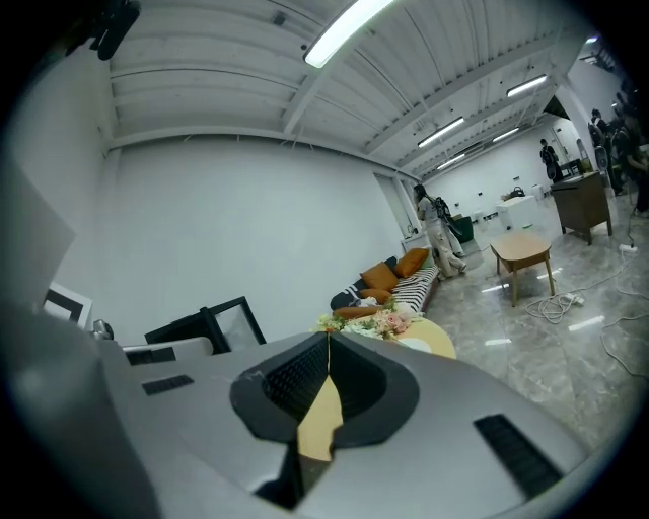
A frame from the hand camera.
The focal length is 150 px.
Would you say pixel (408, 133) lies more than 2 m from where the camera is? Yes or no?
yes
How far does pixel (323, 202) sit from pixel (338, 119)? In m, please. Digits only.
1.38
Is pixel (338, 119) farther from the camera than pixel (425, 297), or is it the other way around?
pixel (338, 119)
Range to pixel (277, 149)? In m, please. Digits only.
1.66
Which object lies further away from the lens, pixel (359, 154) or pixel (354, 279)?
pixel (359, 154)
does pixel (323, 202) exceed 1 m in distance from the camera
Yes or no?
yes
